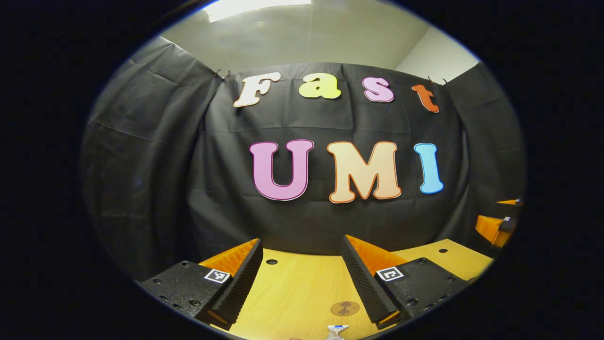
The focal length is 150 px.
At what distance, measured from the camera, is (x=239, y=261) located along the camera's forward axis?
0.091 metres

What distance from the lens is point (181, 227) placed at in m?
0.572

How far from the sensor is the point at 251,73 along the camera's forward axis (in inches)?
36.23

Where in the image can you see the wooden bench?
(292, 293)

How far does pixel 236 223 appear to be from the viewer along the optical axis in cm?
65.9

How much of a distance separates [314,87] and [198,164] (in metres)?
0.828

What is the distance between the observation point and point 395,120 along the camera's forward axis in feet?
2.095

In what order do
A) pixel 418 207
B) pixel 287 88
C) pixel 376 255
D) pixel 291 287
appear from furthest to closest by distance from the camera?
pixel 287 88 > pixel 418 207 > pixel 291 287 > pixel 376 255

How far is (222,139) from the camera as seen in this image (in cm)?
72.4

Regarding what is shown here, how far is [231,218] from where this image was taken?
66.0 cm

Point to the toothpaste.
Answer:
(336, 330)

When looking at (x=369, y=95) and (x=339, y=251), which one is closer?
(x=339, y=251)

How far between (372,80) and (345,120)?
0.473m

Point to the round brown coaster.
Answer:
[345, 308]

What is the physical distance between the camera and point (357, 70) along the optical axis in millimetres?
777

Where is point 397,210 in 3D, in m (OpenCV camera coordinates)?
(0.425, 0.191, 0.564)

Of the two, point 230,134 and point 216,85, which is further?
point 216,85

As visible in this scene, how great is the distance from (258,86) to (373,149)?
847 mm

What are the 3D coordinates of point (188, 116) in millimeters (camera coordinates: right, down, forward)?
(-685, -385, 659)

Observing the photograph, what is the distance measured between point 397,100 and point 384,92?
3.79 inches
